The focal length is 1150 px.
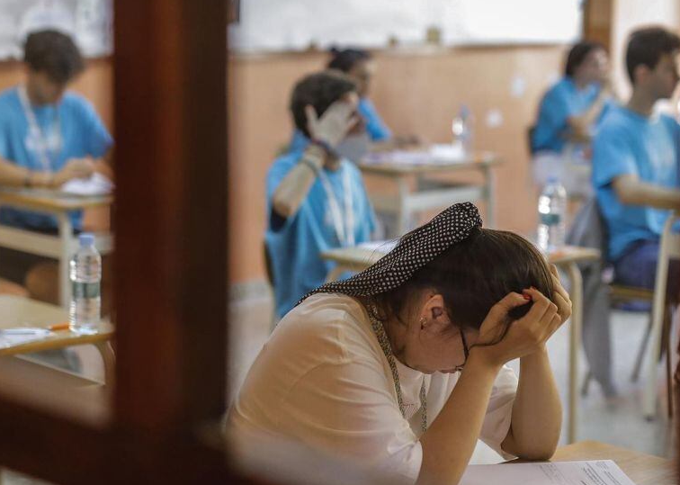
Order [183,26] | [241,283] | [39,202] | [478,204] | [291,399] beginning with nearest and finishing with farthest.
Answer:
[183,26] < [291,399] < [39,202] < [241,283] < [478,204]

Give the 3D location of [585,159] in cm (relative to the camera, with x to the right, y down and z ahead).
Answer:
(123, -41, 579)

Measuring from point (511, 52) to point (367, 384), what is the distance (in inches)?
225

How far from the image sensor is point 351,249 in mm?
3525

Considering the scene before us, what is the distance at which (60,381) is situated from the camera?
568 mm

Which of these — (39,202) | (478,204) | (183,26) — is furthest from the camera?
(478,204)

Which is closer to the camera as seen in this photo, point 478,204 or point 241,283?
point 241,283

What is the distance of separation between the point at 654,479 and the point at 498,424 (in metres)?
0.28

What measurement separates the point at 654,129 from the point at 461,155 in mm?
1582

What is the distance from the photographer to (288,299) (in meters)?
3.61

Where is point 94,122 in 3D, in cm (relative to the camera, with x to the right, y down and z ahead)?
(-96, -47, 448)

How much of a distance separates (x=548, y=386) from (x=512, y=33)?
5.39m

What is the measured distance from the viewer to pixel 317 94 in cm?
408

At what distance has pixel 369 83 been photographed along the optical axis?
231 inches

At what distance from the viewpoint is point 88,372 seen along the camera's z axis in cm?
339

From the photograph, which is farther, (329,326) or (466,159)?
(466,159)

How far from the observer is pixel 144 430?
45 cm

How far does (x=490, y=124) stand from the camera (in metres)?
6.96

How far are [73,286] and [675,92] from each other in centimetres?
252

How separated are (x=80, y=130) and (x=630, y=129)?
2057mm

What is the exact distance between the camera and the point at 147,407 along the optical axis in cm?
45

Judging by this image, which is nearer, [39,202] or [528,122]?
[39,202]

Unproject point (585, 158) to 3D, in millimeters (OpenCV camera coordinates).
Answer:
(1232, -420, 5801)
